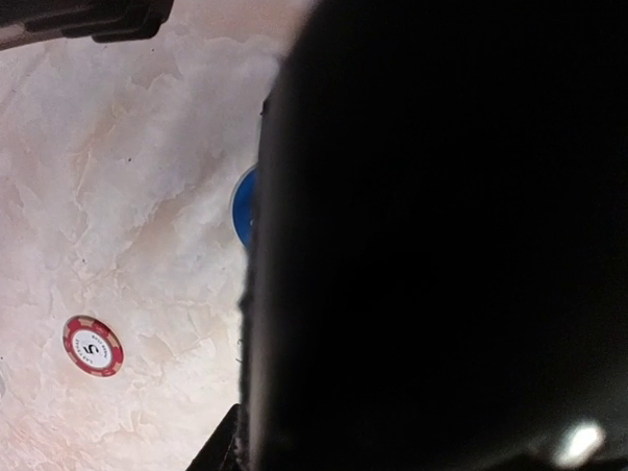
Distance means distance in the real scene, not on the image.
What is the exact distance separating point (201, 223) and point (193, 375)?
0.089 m

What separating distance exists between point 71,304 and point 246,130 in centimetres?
13.5

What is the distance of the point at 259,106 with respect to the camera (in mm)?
150

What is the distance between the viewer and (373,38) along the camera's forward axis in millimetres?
92

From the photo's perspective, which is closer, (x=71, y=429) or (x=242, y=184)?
(x=242, y=184)

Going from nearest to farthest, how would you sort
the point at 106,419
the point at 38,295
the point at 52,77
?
the point at 52,77 < the point at 38,295 < the point at 106,419

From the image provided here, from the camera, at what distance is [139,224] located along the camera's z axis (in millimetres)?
161

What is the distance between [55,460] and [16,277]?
173 mm

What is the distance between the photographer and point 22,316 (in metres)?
0.171

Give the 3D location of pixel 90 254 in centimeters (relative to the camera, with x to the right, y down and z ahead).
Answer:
(-11.4, 1.0, 16.3)

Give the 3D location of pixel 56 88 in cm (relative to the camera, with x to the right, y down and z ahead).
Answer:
(-12.4, -7.1, 13.7)

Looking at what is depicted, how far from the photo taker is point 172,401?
0.636 ft

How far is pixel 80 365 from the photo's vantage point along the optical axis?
0.182 m

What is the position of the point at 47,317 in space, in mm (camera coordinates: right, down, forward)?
(-156, 47, 172)

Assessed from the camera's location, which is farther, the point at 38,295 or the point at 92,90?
the point at 38,295

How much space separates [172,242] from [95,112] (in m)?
0.073

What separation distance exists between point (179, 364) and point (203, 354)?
1.6 cm

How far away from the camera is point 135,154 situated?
0.152 metres

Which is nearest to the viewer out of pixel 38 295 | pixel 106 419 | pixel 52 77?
pixel 52 77

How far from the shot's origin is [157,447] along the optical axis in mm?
206

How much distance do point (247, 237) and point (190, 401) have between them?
0.360ft

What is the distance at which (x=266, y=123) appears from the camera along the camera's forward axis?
15.2 cm

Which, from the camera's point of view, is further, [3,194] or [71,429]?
[71,429]
